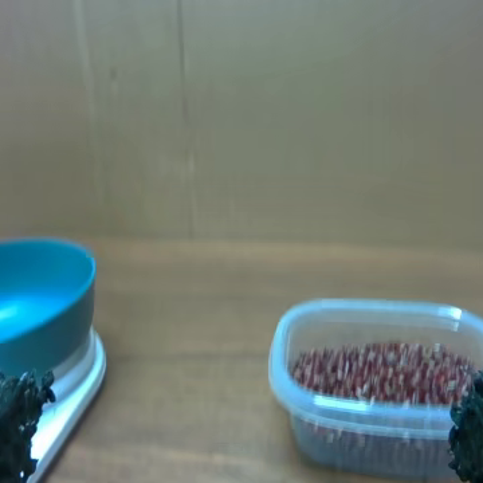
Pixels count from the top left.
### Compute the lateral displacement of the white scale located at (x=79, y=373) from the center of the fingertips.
5.3 in to the left

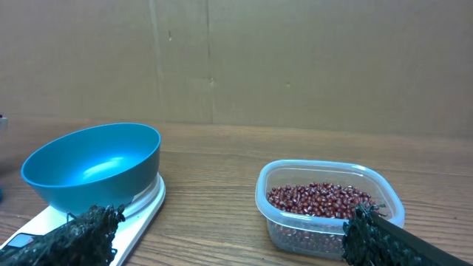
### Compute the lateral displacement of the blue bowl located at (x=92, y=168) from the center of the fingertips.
9.0 in to the left

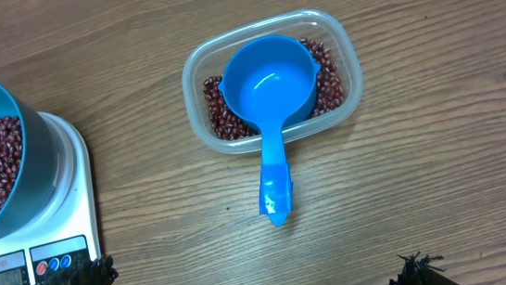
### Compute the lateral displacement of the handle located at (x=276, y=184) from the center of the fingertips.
0.7 in to the right

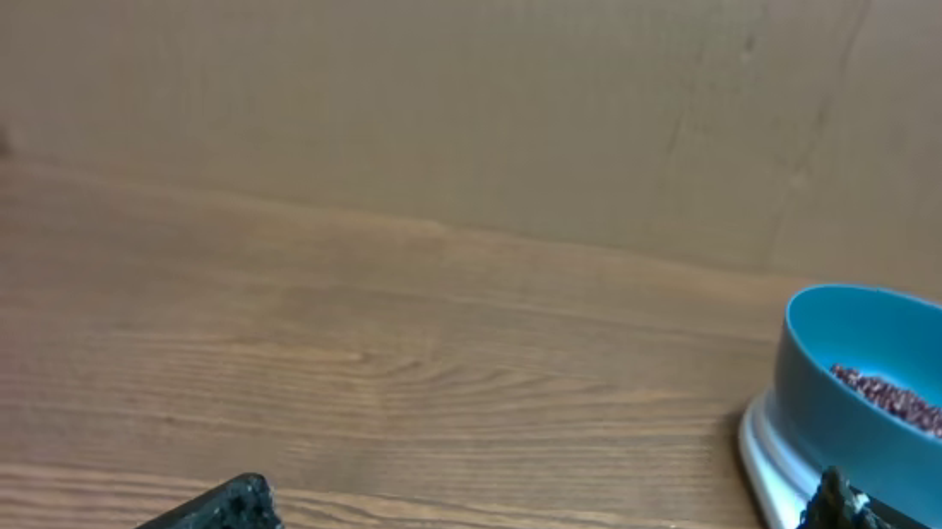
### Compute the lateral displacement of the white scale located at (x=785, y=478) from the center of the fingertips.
5.3 in to the right

